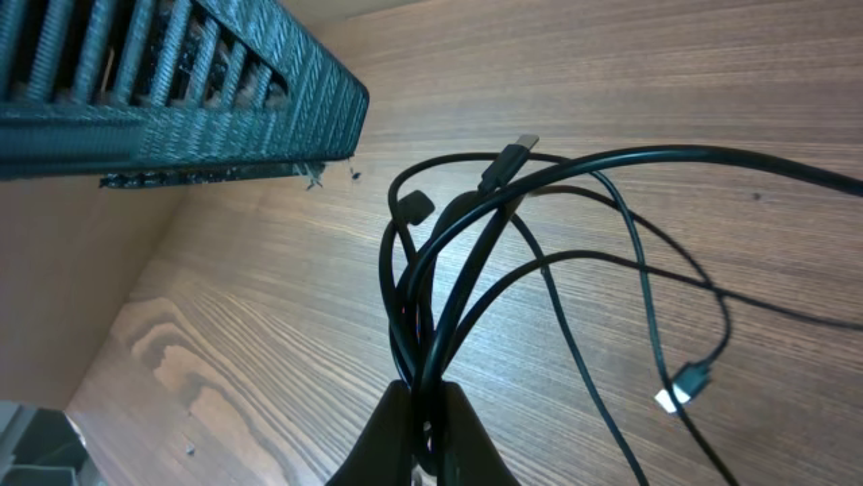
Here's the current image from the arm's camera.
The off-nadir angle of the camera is 40°.
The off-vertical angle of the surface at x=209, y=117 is 20°.
